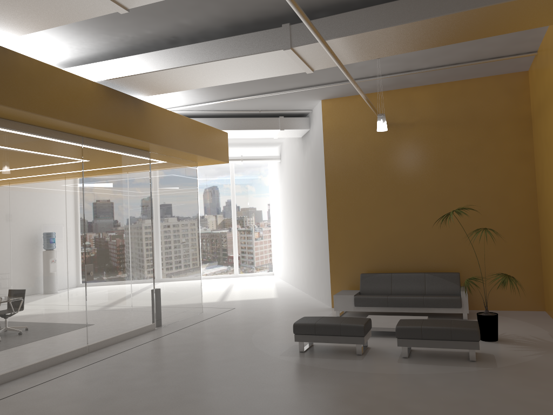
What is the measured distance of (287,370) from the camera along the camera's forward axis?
584cm

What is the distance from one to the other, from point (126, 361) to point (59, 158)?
3033mm

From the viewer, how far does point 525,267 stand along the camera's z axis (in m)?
8.95

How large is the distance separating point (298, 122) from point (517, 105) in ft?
15.5

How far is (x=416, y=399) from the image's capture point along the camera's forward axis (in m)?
4.70

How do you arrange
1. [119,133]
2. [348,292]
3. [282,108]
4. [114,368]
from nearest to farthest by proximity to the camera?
[114,368] → [119,133] → [348,292] → [282,108]

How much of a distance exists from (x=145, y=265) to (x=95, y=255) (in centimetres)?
129

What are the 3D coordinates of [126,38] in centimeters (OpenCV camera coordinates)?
(-211, -237, 674)

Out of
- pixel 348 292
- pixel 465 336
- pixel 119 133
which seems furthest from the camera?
pixel 348 292

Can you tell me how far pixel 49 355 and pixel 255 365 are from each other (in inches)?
112

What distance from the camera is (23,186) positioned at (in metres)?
6.30

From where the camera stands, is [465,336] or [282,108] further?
[282,108]

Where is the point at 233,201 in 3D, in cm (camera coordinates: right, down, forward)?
(-162, -23, 1807)

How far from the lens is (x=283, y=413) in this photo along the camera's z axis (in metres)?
4.51

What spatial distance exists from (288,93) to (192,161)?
2.52m

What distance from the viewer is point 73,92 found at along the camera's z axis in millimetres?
6538

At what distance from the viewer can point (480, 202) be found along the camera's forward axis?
926 centimetres

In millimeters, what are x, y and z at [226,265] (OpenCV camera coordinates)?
(-1892, 2155, 17944)

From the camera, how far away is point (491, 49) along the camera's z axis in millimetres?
7820

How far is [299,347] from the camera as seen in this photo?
22.0 ft

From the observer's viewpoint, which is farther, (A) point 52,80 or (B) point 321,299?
(B) point 321,299

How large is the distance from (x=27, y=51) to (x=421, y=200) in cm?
741
